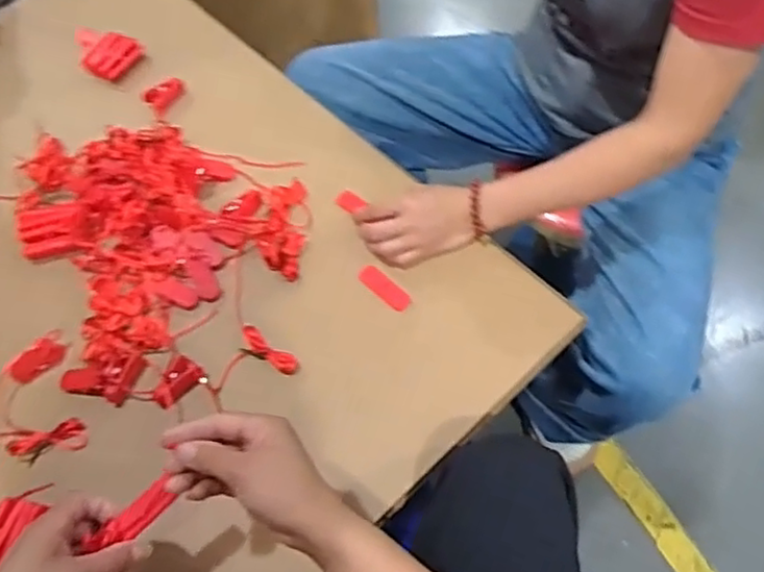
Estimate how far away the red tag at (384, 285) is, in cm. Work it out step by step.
Endpoints: (361, 268), (407, 308)
Actual span ≈ 6.0 cm
Span in pixels = √((407 − 361)² + (308 − 268)²) = 61 px
Focal length ≈ 700 px
Distance from the camera = focal length × actual span / span in pixels = 700 × 6.0 / 61 = 68.9 cm
